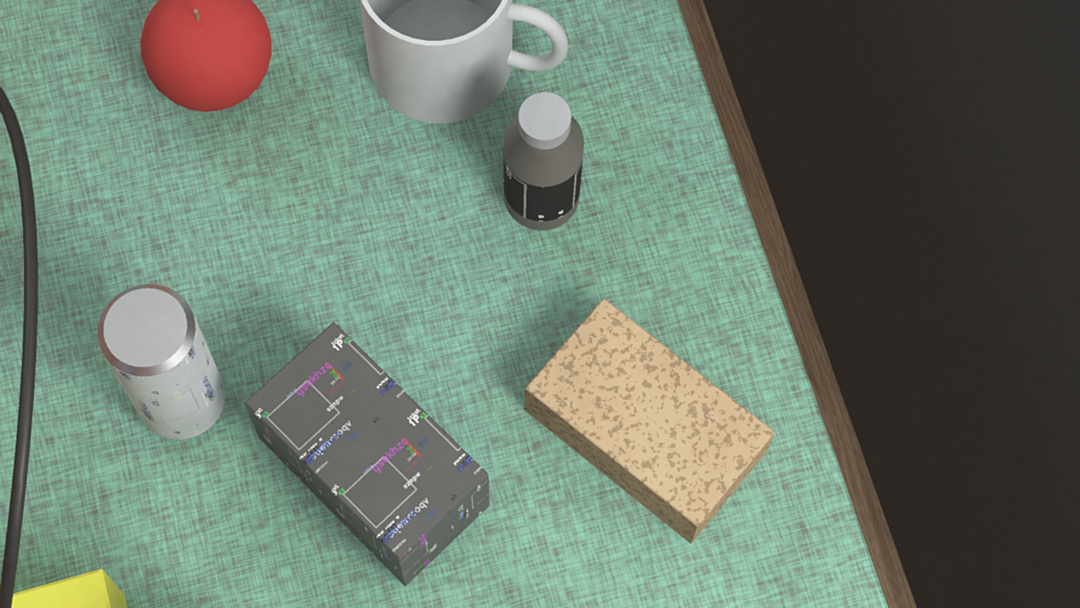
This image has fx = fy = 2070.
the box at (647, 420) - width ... 8 cm
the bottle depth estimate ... 120 cm
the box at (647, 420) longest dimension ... 13 cm
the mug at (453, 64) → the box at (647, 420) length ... 24 cm
